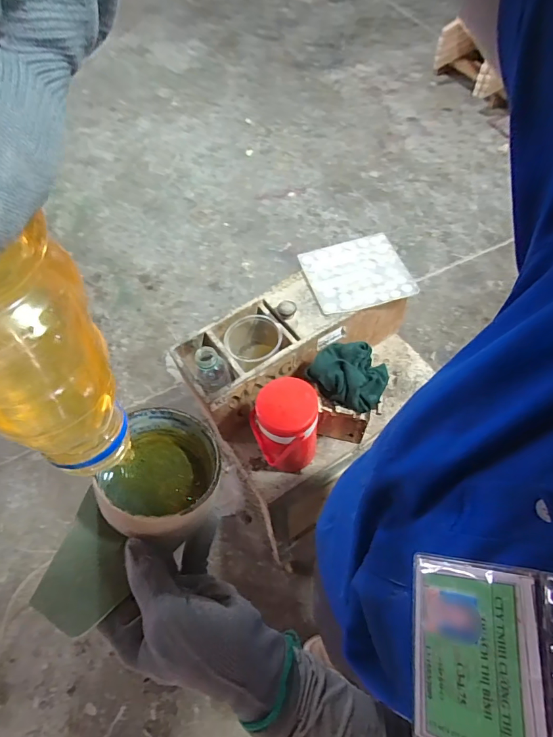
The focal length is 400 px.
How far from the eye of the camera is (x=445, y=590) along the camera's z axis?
0.212 metres

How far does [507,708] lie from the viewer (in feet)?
0.565

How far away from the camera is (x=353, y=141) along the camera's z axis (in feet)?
8.341

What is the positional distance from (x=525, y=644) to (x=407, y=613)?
66 mm

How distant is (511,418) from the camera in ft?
0.744

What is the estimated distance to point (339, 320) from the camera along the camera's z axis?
82.1cm

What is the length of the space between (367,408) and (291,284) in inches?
12.86

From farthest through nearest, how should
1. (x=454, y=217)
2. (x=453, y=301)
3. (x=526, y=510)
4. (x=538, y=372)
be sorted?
(x=454, y=217), (x=453, y=301), (x=538, y=372), (x=526, y=510)

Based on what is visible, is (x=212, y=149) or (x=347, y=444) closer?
(x=347, y=444)

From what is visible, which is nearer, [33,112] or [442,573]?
[33,112]

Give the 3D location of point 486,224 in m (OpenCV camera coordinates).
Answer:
(1.042, -0.693, 2.115)

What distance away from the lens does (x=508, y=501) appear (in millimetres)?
211

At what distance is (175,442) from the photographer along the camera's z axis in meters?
0.304

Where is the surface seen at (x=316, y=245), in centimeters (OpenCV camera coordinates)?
(19.5, -57.6, 205.1)

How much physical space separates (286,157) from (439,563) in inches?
101.57

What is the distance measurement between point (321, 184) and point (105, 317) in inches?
53.04

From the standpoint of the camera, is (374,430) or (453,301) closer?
(374,430)

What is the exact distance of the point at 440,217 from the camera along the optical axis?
2162mm

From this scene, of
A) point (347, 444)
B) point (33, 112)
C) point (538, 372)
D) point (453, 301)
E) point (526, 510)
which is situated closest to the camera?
point (33, 112)

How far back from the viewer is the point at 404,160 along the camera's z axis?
8.105 ft

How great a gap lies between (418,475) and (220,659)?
0.169 m

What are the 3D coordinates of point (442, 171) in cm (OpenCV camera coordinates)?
(92.4, -106.9, 241.3)

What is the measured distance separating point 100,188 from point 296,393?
2254 mm
